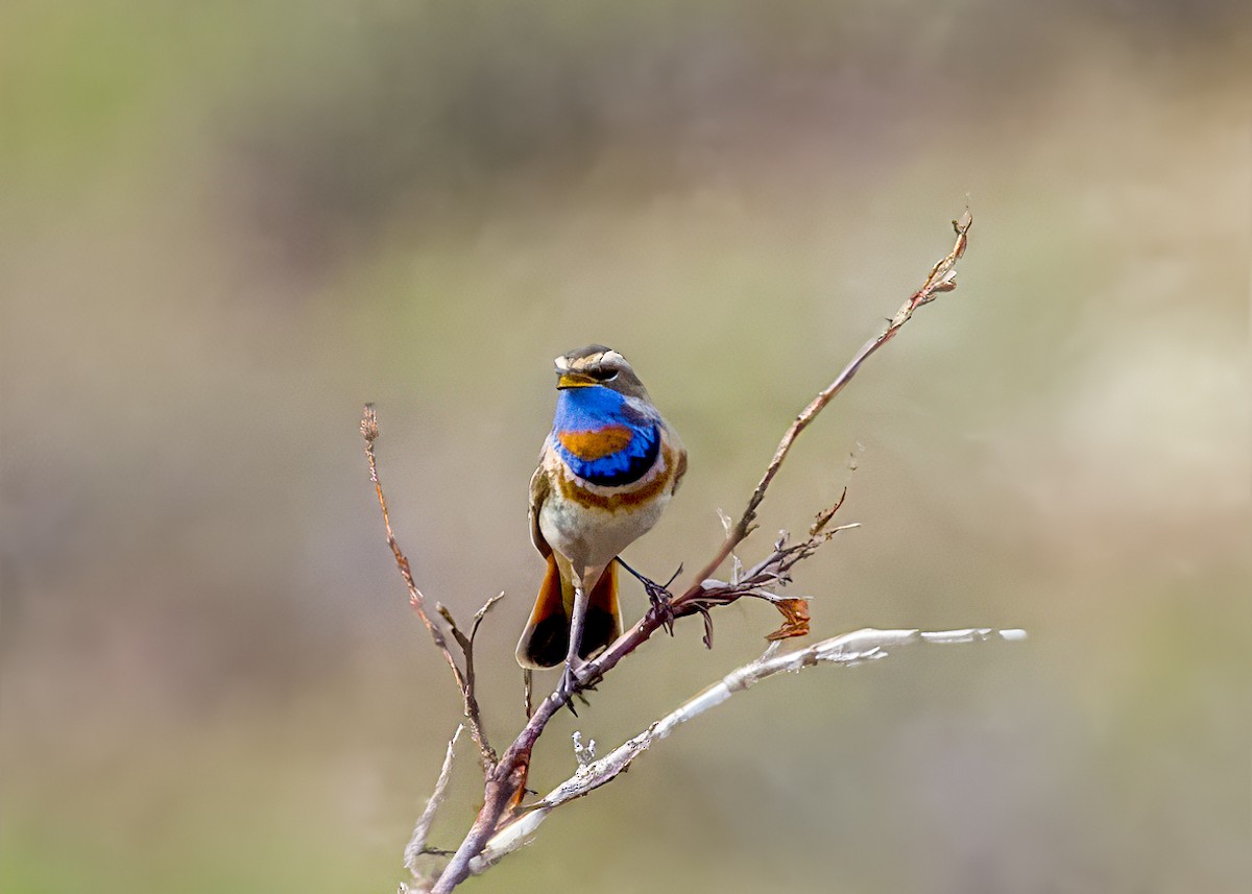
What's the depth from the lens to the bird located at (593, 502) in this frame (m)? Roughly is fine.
About 0.61 metres.
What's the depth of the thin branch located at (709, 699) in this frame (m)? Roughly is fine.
About 0.58 metres.
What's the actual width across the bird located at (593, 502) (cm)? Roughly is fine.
About 4 centimetres.
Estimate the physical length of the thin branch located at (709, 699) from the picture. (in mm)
About 177 millimetres.
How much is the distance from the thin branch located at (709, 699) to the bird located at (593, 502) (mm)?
About 76 millimetres.
